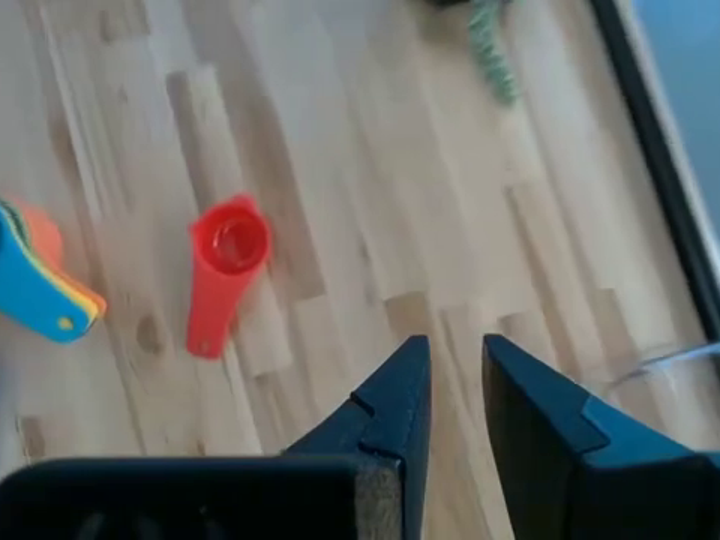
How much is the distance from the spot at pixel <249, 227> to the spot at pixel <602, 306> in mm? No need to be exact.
317 millimetres
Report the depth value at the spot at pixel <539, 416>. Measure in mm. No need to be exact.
68 millimetres
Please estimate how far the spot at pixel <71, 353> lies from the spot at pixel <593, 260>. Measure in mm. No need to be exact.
458 millimetres
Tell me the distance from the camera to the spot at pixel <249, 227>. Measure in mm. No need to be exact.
419 millimetres
